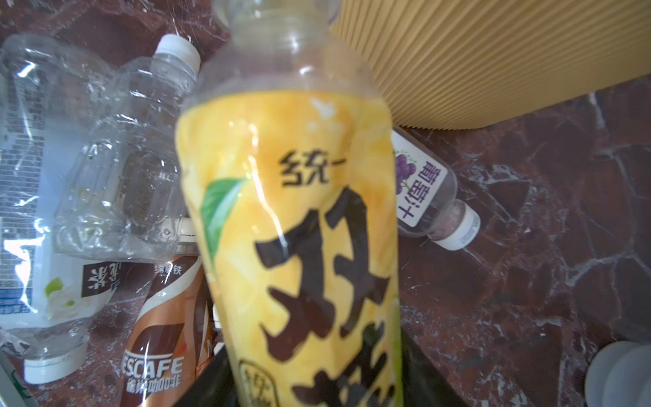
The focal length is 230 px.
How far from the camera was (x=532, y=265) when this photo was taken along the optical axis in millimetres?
236

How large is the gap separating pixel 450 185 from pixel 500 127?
11.2 cm

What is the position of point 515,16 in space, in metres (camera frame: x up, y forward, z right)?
(0.069, 0.090, 0.078)

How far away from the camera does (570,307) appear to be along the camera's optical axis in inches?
9.45

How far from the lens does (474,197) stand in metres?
0.231

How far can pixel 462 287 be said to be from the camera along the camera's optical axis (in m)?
0.230

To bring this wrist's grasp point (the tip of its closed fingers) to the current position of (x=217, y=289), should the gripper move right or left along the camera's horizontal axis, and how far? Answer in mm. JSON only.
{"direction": "left", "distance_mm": 21}

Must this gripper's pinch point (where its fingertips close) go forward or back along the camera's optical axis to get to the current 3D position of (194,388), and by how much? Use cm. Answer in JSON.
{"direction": "back", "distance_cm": 3.1}

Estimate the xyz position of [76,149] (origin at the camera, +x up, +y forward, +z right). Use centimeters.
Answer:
(3.5, 15.3, -16.1)

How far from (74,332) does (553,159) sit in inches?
17.73

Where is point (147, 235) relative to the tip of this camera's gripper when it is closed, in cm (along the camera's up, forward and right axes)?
(3.4, 4.3, -10.1)

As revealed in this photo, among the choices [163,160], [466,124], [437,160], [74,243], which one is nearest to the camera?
[74,243]

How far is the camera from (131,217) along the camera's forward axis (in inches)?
5.17

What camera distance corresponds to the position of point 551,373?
23.8 cm

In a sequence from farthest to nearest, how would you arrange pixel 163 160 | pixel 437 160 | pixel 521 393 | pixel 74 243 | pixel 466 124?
pixel 521 393
pixel 466 124
pixel 437 160
pixel 163 160
pixel 74 243

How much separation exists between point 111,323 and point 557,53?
34.8 cm

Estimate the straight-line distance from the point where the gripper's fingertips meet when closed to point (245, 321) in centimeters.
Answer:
5.4

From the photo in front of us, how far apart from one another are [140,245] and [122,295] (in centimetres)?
10.9

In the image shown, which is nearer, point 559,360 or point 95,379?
point 95,379

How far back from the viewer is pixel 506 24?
0.094 m

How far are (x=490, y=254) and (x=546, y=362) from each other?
123 millimetres

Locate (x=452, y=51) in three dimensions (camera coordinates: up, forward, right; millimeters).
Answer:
(72, 115, 68)

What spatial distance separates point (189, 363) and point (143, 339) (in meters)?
0.034

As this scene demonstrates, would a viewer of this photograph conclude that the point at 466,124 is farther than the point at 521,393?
No

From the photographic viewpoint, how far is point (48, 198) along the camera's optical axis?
14.4 centimetres

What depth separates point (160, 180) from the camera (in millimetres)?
144

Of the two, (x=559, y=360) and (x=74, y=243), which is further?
(x=559, y=360)
